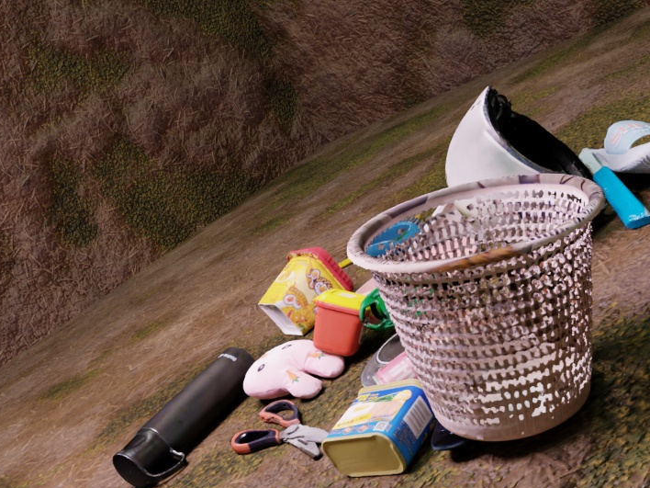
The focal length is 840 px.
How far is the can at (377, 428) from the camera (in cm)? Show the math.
Endpoints: (330, 430), (430, 430)
Physical span: about 10.2 cm
Span in the image = 430 - 330 = 100 px
Depth = focal length * physical span / span in the image = 840 * 10.2 / 100 = 85.7 cm
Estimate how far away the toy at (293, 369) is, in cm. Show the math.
Endpoints: (246, 370), (344, 368)
Physical span: about 13.6 cm
Span in the image = sqrt((344 - 246)^2 + (370 - 368)^2) = 98 px
Depth = focal length * physical span / span in the image = 840 * 13.6 / 98 = 116.6 cm
